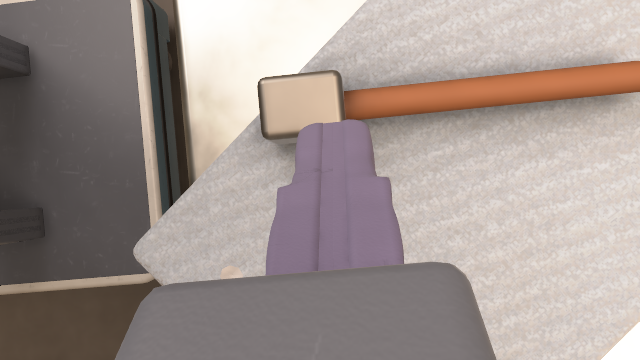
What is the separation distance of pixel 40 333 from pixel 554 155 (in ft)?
4.079

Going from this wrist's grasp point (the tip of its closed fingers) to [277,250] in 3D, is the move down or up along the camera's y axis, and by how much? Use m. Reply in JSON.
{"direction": "down", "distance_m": 0.025}

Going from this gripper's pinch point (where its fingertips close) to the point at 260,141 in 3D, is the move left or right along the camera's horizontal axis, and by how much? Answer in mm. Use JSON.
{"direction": "left", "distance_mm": 43}

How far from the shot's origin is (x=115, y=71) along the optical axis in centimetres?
98.6

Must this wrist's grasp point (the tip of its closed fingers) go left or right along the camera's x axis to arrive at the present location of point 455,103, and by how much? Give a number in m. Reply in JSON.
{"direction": "right", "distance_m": 0.073}

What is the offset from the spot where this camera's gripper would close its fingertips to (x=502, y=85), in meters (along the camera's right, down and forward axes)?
(0.099, -0.043, 0.138)

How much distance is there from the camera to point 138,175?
0.983 m

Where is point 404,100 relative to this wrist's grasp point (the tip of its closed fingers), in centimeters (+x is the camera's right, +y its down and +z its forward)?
(4.4, -3.5, 14.2)

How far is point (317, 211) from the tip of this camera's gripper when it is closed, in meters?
0.052

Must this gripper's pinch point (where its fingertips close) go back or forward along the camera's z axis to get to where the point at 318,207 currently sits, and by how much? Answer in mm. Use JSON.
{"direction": "back", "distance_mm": 47}

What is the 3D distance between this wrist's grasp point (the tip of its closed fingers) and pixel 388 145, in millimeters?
172

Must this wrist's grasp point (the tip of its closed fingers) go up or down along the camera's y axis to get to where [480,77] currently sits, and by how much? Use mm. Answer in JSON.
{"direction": "up", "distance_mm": 49}

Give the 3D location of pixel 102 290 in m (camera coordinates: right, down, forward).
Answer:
(-0.490, 0.249, 1.216)

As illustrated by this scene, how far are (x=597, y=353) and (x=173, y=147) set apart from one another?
3.080 feet

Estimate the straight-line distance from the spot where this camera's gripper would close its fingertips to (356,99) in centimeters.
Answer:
15.0

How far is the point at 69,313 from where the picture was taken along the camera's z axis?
122.2cm

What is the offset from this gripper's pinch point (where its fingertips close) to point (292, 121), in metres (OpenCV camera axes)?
(-0.020, -0.022, 0.130)

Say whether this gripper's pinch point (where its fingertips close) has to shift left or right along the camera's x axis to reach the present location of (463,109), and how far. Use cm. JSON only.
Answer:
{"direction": "right", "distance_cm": 7.9}

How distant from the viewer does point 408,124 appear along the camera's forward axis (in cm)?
33.5

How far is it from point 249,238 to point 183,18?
0.155 metres
